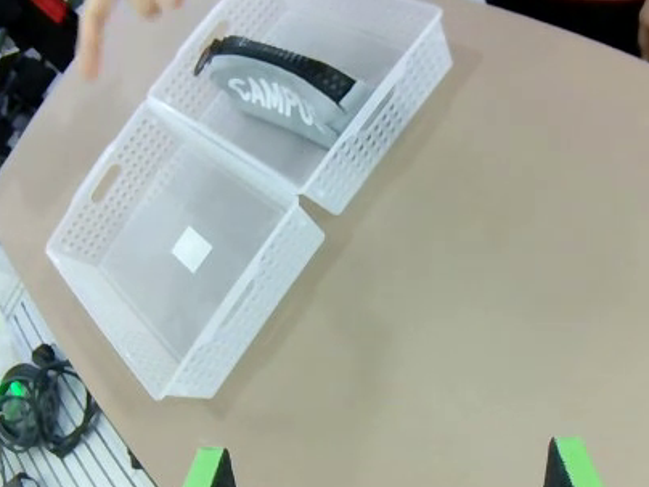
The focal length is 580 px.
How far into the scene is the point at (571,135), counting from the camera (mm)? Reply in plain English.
Relative to the camera, the point at (571,135) sits at a depth of 467 millimetres.
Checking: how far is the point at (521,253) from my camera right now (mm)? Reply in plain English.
The estimated depth of the point at (521,253) from the camera is 451 millimetres.
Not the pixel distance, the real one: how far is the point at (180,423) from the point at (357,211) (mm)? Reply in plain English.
The point at (180,423) and the point at (357,211) sit about 270 millimetres from each other.
